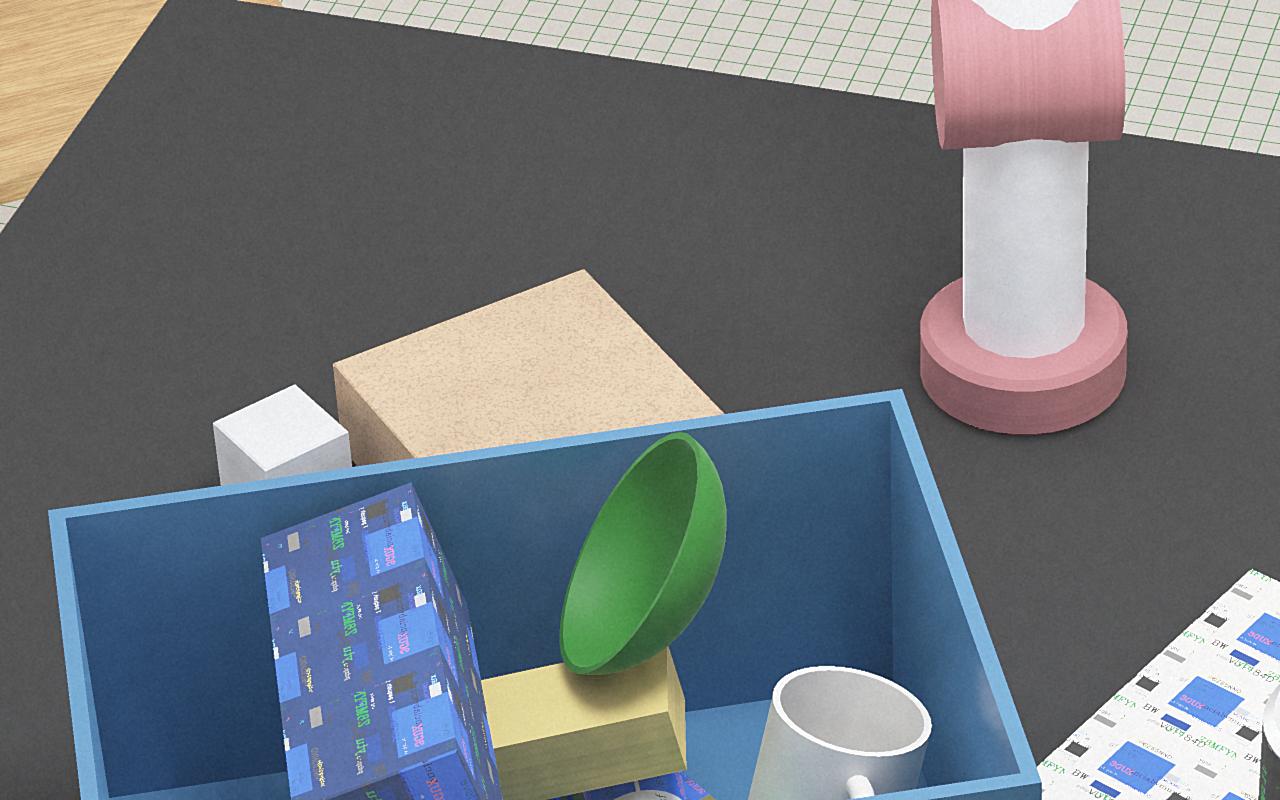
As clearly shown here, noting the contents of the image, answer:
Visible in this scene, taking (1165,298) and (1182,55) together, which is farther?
(1182,55)

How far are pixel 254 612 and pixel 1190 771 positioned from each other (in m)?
0.425

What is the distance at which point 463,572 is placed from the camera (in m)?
2.054

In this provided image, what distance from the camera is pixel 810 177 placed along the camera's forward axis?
2.461 m

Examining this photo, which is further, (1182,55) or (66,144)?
(1182,55)

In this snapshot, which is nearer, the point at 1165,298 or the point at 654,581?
the point at 654,581

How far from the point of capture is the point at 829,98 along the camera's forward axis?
99.12 inches

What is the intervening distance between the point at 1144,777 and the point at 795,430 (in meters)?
0.222

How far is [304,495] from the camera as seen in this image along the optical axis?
6.599 ft

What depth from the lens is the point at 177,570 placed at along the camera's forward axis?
6.643ft

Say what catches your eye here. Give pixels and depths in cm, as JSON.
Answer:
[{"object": "bowl", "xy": [645, 560], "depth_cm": 201.2}]

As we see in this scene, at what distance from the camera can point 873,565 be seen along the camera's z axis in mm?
2094

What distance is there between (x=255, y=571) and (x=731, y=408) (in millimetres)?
357

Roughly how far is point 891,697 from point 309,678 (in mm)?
258

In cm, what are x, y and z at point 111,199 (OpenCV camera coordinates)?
(-28.4, -10.8, 247.2)

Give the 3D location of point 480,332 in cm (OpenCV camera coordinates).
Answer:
(-7.9, -3.3, 227.6)

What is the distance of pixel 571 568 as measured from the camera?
2.064 m

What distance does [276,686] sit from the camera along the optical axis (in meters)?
2.076
